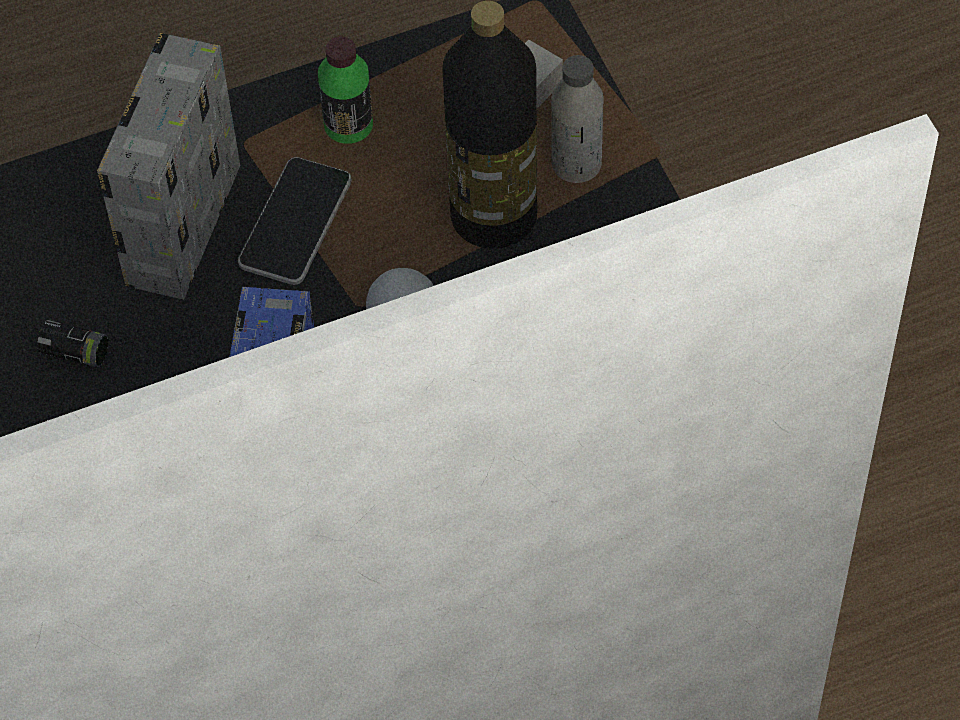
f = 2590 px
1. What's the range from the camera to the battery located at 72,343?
~2.51m
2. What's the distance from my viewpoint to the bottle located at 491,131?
~2.44m
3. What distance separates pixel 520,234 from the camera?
~2.59m
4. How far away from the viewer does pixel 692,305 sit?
~2.02m
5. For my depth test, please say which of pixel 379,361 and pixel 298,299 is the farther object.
pixel 298,299
